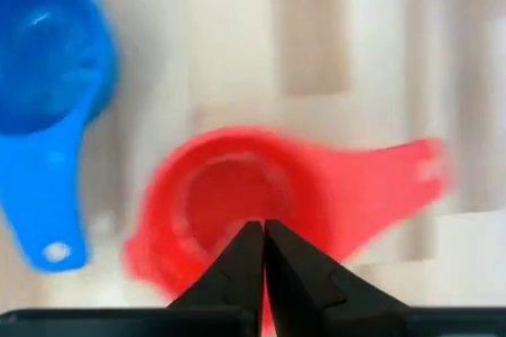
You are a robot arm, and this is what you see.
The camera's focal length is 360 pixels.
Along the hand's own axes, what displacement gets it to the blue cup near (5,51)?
left: 125 mm, then up: 51 mm, then forward: 97 mm
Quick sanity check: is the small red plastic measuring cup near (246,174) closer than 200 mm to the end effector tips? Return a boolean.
true
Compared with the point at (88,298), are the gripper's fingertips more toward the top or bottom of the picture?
top
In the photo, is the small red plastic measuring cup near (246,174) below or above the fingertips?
above
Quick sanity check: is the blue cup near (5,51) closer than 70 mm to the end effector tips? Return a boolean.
false
